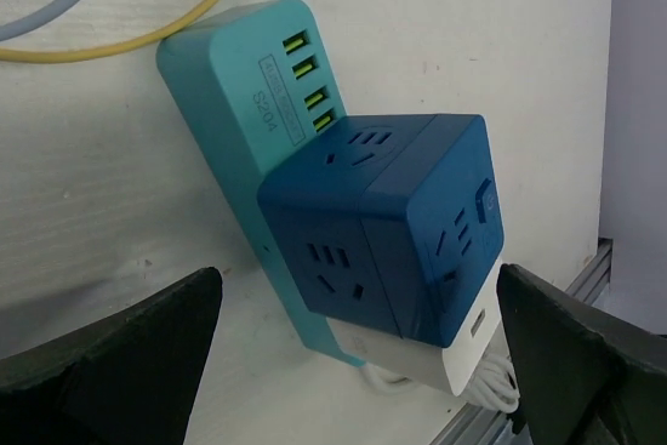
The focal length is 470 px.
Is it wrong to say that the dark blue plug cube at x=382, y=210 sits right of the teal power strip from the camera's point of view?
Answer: no
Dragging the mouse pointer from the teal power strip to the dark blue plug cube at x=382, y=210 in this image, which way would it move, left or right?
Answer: right
